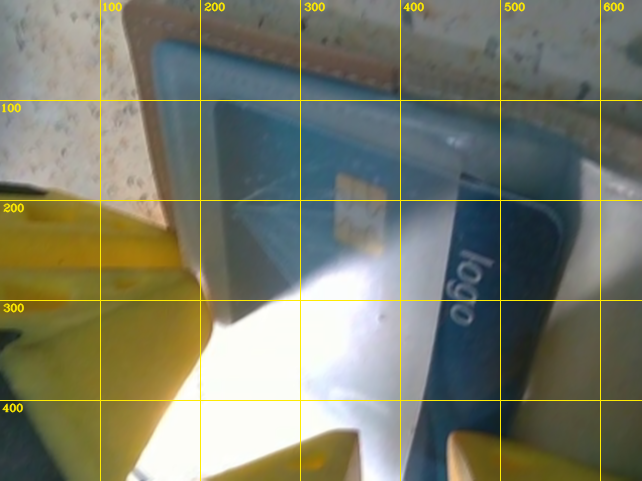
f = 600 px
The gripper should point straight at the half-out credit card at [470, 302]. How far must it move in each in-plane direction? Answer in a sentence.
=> The alignment correction needed for the half-out credit card at [470, 302] in the gripper's frame is 0.8 centimetres to the right and 3.1 centimetres up.
